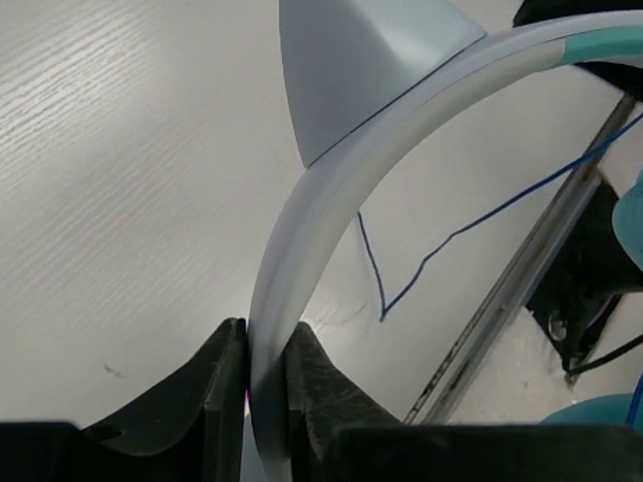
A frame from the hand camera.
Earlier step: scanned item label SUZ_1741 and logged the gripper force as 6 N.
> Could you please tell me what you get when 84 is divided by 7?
It is 12.
> how far away is the point at (270, 350) from the camera in this shot
Looks like 12.4 centimetres.
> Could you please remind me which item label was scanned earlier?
SUZ_1741
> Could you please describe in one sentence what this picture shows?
Dark gripper fingers hold a curved white band with a pointed, ear-like piece on it above a pale surface, with a thin blue line and some teal items nearby.
> Give an estimate of the distance between the point at (270, 350) and the white headband at (395, 111).
I'd say 5.9 centimetres.
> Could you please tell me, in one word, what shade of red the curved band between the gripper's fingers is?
White
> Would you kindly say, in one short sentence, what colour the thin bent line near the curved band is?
The thin bent line is blue.
